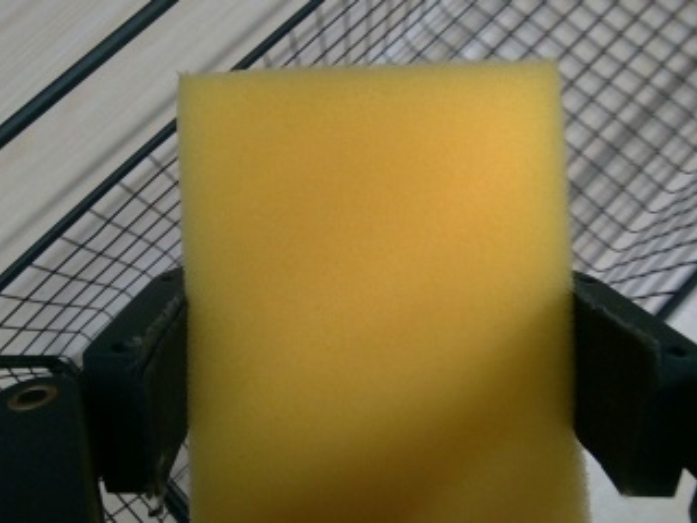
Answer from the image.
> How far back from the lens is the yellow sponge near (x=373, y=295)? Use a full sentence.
The photo places the yellow sponge near (x=373, y=295) at a depth of 0.077 m.
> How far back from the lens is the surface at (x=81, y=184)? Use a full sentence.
The camera is separated from the surface at (x=81, y=184) by 0.227 m.
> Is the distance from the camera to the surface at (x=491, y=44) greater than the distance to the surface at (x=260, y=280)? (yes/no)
yes
